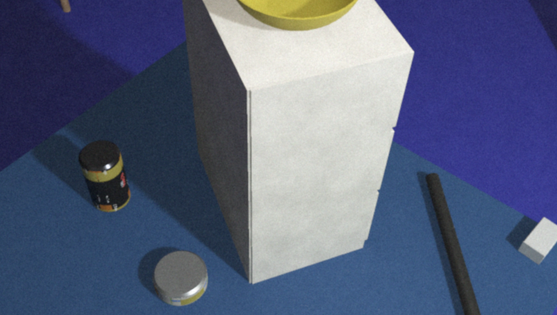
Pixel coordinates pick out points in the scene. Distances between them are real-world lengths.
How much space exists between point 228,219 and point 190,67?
25.9 centimetres

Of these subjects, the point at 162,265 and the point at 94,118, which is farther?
the point at 94,118

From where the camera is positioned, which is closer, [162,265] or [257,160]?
[257,160]

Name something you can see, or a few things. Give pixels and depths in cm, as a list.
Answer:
- can (180, 277): 99.6 cm
- block (541, 240): 106.3 cm

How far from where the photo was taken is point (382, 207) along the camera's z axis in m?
1.14

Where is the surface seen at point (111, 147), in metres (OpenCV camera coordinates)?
(-0.273, -0.017, 1.049)

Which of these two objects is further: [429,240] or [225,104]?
[429,240]

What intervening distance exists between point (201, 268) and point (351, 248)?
25.3cm

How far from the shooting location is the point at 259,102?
0.72 meters

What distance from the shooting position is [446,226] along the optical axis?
108.4 cm

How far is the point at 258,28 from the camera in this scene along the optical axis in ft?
2.52

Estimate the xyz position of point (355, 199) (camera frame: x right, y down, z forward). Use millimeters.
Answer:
(116, 63, 952)

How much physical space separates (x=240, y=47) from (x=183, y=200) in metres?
0.46

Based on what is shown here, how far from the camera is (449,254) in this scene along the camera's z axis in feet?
3.46

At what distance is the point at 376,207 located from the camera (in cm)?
113.5

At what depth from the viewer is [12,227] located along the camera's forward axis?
1.09 m

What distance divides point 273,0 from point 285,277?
0.46 meters

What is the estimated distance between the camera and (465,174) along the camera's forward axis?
197.6 centimetres
